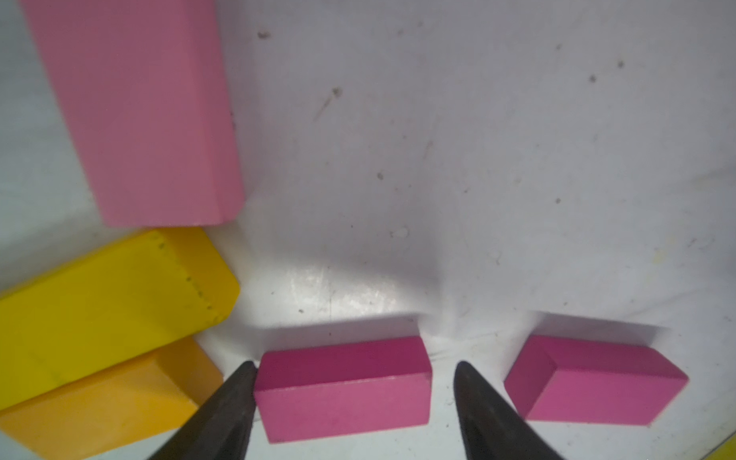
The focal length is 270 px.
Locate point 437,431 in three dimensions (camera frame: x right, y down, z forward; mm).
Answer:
(33, 89, 129)

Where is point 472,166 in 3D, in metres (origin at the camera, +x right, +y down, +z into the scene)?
(0.030, -0.017, 0.078)

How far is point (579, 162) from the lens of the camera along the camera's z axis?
81 mm

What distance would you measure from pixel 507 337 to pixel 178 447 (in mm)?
109

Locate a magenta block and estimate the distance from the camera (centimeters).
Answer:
(342, 386), 8.9 centimeters

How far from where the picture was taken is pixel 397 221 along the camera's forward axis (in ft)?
0.273

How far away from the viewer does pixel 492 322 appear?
0.342 feet

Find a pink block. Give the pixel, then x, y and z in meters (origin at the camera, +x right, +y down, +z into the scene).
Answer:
(141, 105), at (-0.045, -0.023, 0.051)

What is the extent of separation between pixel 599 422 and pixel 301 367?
0.122 metres

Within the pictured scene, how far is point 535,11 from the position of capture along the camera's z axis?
6.4 cm

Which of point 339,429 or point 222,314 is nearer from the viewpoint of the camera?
point 222,314

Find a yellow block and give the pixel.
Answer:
(99, 308)

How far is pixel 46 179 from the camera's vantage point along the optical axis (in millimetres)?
69

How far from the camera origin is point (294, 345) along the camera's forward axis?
99 mm

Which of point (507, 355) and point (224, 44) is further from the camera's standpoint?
point (507, 355)

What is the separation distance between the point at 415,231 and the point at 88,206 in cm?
9.5

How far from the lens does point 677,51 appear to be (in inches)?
2.81

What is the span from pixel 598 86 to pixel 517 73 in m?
0.023

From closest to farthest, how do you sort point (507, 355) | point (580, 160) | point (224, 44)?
point (224, 44)
point (580, 160)
point (507, 355)

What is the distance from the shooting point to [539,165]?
0.080 m

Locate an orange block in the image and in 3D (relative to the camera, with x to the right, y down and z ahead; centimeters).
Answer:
[107, 406], at (-8.3, 5.3, 8.4)
